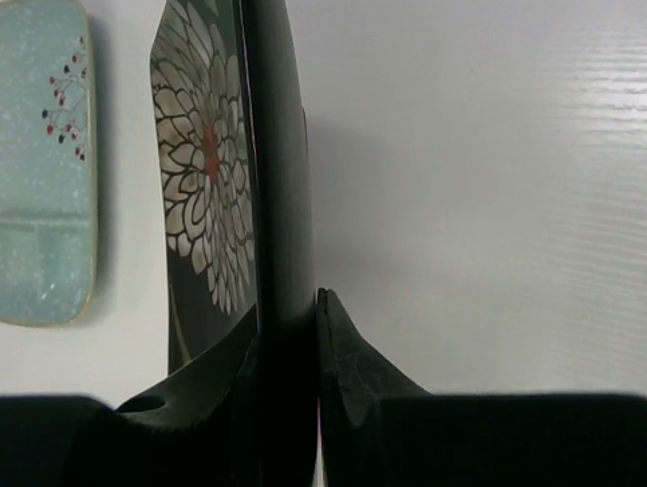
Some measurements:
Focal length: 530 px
| the plate near (208, 165) or the surface at (31, 73) in front | The plate near (208, 165) |
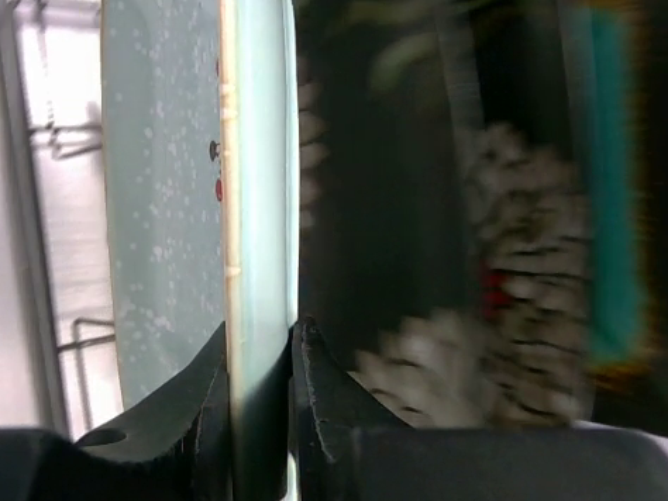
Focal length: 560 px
| the pale mint green plate near (168, 169) or the surface at (322, 348) in front | The surface at (322, 348) |
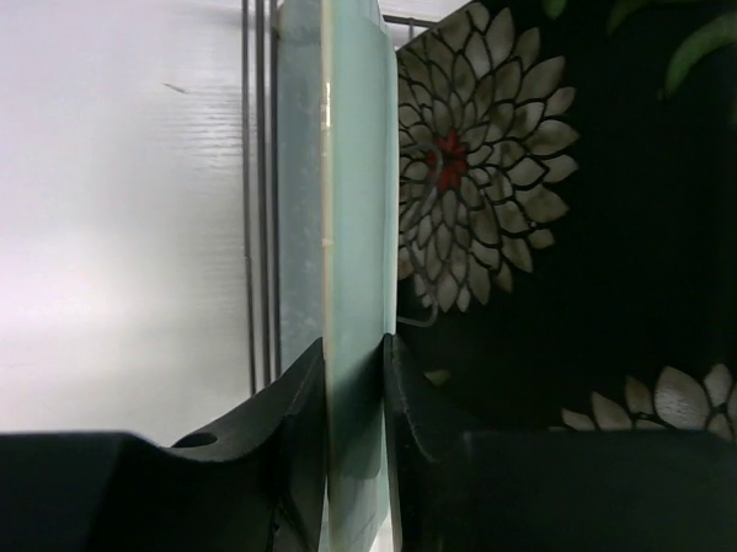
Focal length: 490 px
| the pale mint green plate near (348, 170) or the black plate near (533, 170) in front | The pale mint green plate |
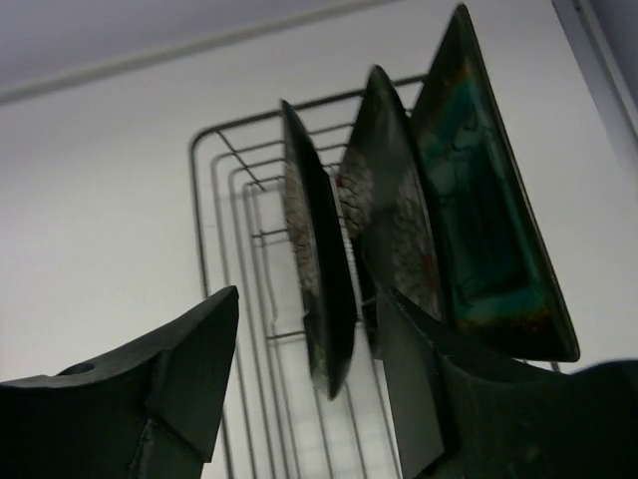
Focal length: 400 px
| the surface at (149, 24) or the surface at (176, 434) in front | The surface at (176, 434) |
